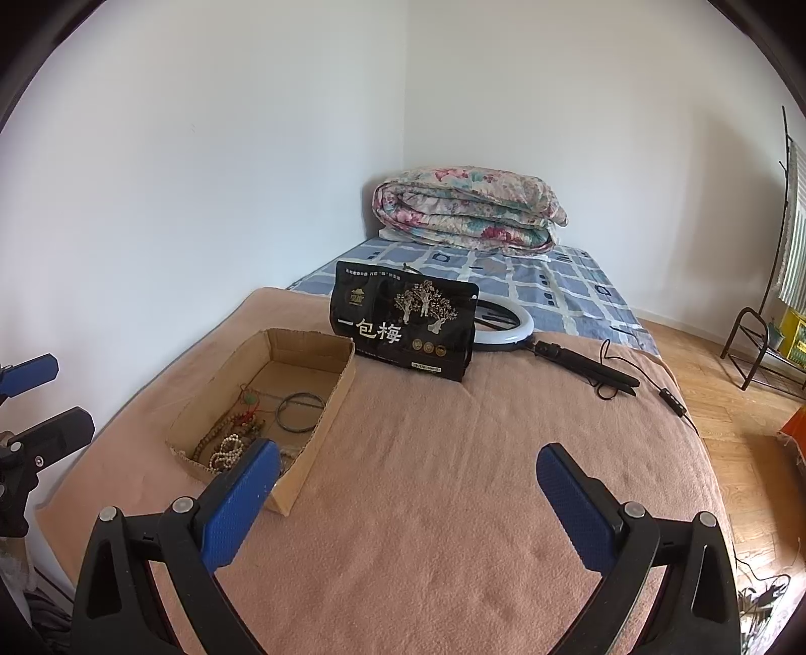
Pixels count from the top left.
The real-world width of the black pouch is close to one hundred forty-five millimetres.
The cardboard box appears at a camera distance of four hundred eighty-five millimetres.
Looking through the camera, the black pouch is about four hundred seventy millimetres away.
Of the pink blanket near column 421, row 537 and the blue checked sheet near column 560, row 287, the one nearer the lens is the pink blanket.
